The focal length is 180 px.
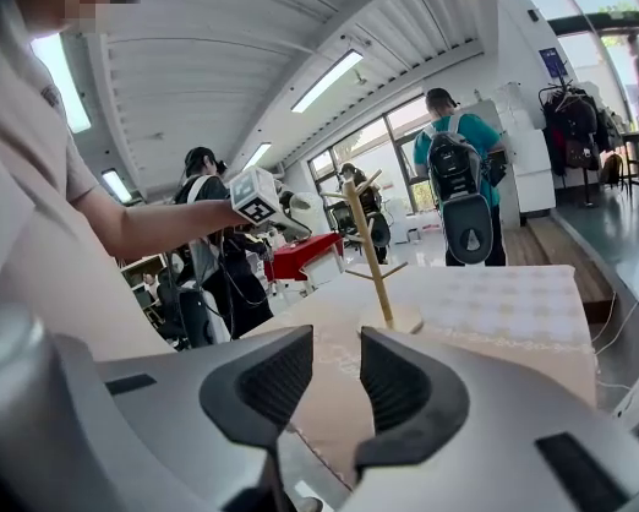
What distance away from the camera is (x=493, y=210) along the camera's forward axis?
0.919 meters

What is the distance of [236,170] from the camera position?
4246 mm

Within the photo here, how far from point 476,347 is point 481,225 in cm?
105.4

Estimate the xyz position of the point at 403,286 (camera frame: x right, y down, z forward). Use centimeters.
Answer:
(26.3, 9.9, 54.6)

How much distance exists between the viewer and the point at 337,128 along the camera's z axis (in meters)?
3.513

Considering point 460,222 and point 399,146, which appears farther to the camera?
point 399,146

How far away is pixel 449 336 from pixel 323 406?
26.9 cm

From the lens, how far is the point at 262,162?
4.753 metres

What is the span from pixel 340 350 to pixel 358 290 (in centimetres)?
27.2

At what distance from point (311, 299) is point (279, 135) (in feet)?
13.237

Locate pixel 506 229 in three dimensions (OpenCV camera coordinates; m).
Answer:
(2.674, -0.328, 1.871)

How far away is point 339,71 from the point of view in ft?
4.839

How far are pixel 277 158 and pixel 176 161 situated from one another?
8.961ft

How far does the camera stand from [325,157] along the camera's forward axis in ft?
14.876

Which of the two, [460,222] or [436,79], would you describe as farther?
[436,79]

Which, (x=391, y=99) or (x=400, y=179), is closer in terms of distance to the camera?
(x=391, y=99)

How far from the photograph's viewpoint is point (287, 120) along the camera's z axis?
3.021 metres

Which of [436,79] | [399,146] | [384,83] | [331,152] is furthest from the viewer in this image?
[331,152]

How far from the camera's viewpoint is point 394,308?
0.446m

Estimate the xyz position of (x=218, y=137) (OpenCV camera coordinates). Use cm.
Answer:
(-183.1, -201.7, 270.9)

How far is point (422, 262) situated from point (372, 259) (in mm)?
2336

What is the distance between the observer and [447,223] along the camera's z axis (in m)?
1.053

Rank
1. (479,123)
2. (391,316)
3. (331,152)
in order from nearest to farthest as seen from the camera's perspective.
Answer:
(391,316)
(479,123)
(331,152)
